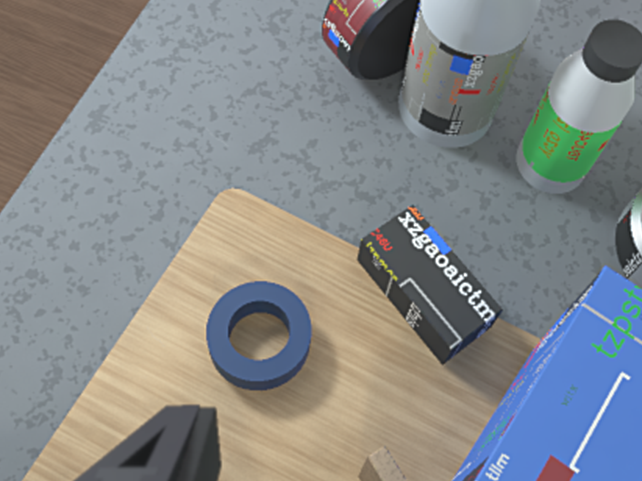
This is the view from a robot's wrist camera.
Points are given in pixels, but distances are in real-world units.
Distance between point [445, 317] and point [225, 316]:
11.4 cm
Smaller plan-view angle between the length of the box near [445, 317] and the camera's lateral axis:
53 degrees
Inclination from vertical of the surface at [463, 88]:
0 degrees
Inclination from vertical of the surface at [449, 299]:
90 degrees
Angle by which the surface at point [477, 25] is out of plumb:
29 degrees
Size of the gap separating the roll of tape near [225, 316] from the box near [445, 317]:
4.4 cm
